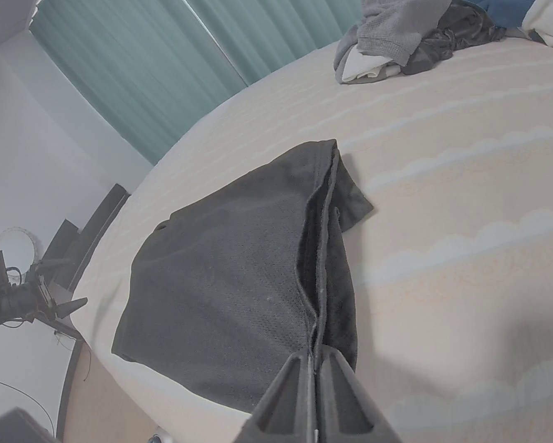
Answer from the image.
Relative to the camera, is the spot at column 438, row 73 nearer than the spot at column 484, row 249? Write 1 for yes and 0 for no.
0
What depth does the camera see the spot at column 419, row 375 at?
Close to 6.6 centimetres.
Range to the spot at column 454, row 101?
Looks like 15.9 centimetres.
